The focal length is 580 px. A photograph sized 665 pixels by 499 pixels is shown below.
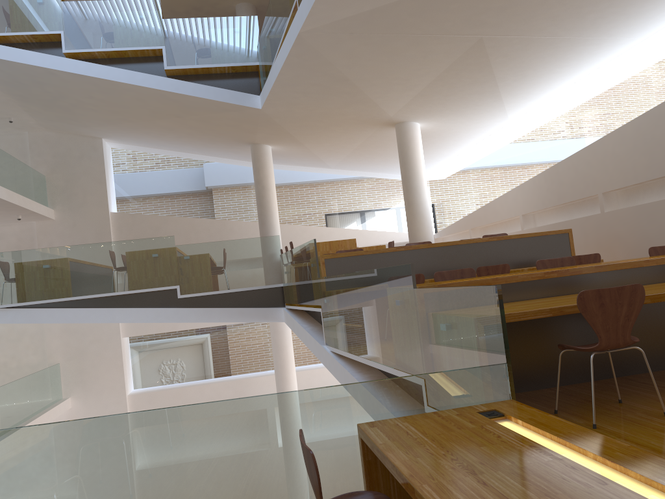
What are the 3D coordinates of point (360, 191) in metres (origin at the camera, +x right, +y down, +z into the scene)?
(0.70, -1.42, 14.24)

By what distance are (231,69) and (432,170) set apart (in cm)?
609

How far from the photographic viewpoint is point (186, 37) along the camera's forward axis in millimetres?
9123

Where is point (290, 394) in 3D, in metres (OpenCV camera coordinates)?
(-0.19, 0.67, 2.66)

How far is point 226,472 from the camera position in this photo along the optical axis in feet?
8.58

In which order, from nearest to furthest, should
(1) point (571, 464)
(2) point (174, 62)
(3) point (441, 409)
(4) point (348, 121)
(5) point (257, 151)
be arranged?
(1) point (571, 464)
(3) point (441, 409)
(2) point (174, 62)
(4) point (348, 121)
(5) point (257, 151)

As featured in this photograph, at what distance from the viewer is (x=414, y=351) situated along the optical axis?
3.93m

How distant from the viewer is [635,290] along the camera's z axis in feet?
9.80

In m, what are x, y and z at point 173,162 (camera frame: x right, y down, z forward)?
(-3.75, -2.06, 13.55)

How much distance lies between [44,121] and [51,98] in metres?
2.03

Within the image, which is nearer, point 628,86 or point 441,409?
point 441,409

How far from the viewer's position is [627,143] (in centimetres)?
710

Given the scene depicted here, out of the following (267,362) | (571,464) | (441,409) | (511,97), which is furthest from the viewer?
(267,362)

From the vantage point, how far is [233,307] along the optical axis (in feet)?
30.1

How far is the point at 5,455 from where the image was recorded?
2539 mm

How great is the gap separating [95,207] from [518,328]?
11196mm

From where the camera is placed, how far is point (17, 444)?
8.35 feet

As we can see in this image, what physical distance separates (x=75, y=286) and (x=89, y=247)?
0.62 m

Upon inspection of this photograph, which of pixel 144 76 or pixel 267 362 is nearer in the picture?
pixel 144 76

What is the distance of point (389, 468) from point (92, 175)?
12421mm

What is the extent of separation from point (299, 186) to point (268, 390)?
4866 millimetres

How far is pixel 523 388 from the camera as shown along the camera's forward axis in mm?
3868

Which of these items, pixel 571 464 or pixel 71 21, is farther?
pixel 71 21
